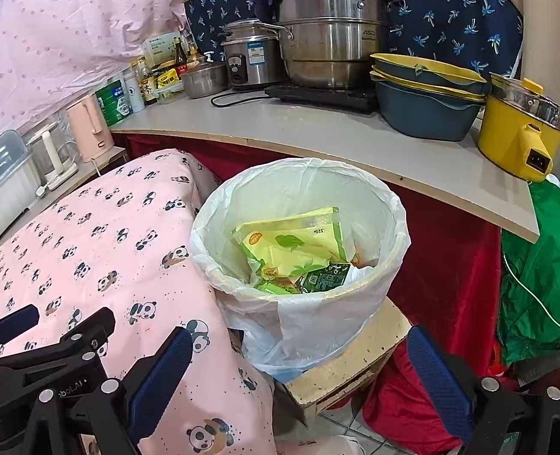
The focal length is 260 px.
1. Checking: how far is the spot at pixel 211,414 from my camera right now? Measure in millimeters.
Around 163 mm
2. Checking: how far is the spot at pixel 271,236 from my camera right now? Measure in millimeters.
Around 362 mm
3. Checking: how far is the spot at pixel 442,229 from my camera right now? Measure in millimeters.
Around 434 mm
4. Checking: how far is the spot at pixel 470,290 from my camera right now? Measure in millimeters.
Around 413 mm
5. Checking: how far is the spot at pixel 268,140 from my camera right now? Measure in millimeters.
Around 449 mm
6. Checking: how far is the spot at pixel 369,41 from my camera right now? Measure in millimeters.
Around 461 mm
